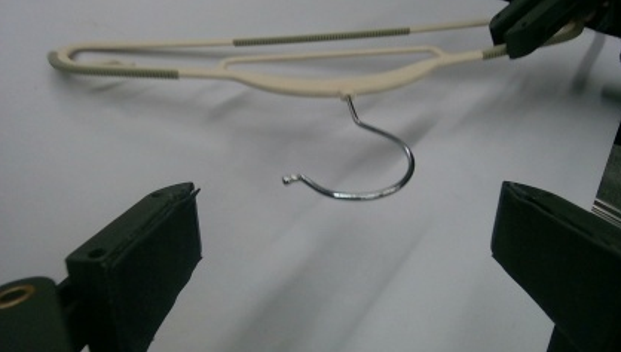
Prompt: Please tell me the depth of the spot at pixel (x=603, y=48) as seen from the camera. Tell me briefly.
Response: 0.365 meters from the camera.

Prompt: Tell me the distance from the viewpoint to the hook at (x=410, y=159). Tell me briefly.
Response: 0.211 meters from the camera.

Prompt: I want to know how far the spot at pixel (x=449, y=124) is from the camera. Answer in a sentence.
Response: I'd say 0.244 meters.

